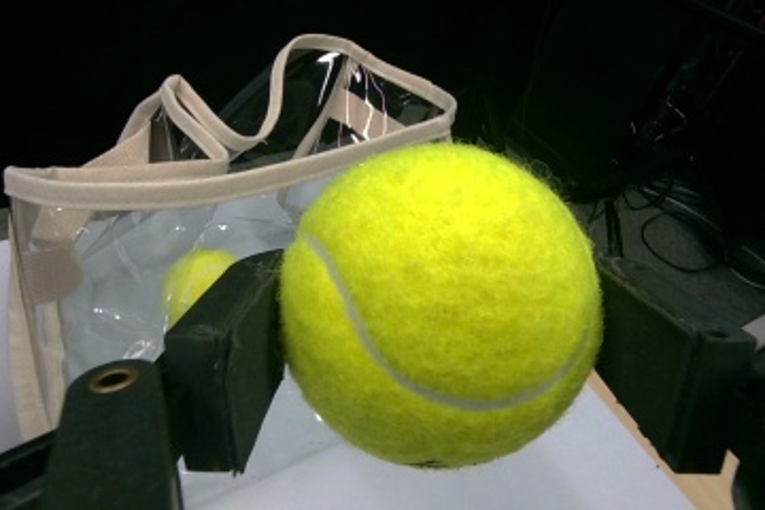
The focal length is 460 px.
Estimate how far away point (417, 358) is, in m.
0.069
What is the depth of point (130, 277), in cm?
38.2
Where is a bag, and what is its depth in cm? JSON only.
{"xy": [224, 177], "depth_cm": 17.8}
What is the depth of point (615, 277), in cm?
8.6
